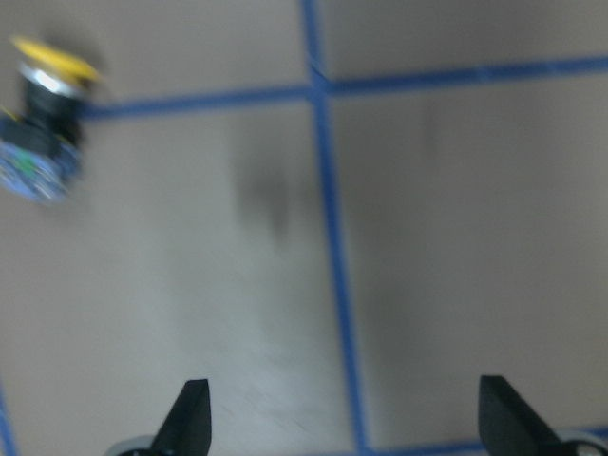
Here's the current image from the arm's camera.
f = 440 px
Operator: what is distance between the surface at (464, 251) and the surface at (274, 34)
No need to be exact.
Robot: Roughly 18 cm in a straight line.
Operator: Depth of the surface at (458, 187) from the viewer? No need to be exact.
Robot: Depth: 28 cm.
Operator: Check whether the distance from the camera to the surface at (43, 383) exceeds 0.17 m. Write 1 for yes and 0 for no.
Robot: 1
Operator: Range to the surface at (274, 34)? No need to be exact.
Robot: Estimated at 26 cm.
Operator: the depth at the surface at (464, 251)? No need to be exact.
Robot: It's 28 cm away.
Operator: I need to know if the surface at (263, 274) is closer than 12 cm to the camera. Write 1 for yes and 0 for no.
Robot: 0
